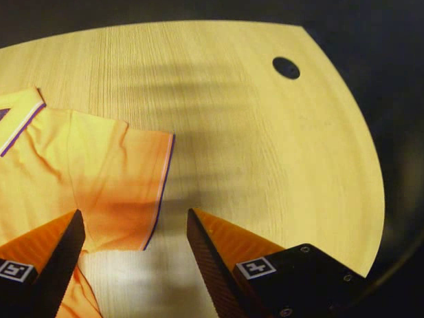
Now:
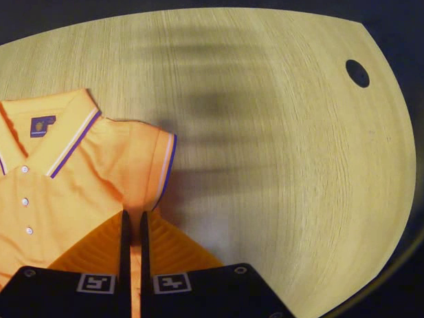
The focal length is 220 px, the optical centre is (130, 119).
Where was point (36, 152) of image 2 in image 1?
out of view
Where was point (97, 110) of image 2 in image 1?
[43, 102]
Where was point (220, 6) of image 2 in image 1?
[156, 22]
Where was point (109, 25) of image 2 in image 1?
[63, 40]
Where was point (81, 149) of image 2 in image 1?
[26, 132]
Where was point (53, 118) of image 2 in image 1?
[8, 110]
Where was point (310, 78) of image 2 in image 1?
[232, 73]
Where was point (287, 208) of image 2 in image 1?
[209, 183]
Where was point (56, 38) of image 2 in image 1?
[20, 51]
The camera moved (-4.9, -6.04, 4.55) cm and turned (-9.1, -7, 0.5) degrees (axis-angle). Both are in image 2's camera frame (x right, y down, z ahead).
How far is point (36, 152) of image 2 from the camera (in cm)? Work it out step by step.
Same point in image 1: out of view, so can't triangulate
Estimated depth ≈ 24.5 cm
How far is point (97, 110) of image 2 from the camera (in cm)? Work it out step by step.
Same point in image 1: (43, 102)
Lens distortion: too large to triangulate
Estimated depth ≈ 25.1 cm
